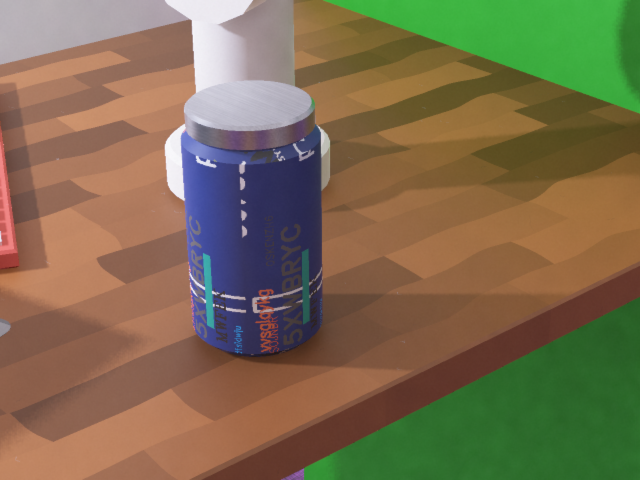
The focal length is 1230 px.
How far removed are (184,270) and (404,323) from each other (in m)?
0.16

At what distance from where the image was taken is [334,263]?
2.705 ft

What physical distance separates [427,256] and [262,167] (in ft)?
0.67

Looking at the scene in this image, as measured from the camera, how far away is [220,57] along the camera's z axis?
0.86 metres

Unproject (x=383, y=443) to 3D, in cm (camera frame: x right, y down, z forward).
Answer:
(7.9, 25.3, 152.7)

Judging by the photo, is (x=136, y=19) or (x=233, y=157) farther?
(x=136, y=19)

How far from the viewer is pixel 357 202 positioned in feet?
2.97

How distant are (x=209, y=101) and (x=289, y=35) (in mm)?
203

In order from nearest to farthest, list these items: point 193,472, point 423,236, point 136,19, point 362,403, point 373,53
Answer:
point 193,472, point 362,403, point 423,236, point 373,53, point 136,19

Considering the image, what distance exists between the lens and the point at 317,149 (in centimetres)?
68.6

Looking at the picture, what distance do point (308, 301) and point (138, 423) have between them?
0.12 metres

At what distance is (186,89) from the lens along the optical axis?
3.657ft

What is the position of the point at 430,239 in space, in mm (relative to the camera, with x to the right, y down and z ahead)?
(77, 0, 854)

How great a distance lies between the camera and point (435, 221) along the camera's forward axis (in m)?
0.88

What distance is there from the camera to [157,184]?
937 mm

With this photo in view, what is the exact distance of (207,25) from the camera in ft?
2.80

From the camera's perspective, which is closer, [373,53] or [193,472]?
[193,472]
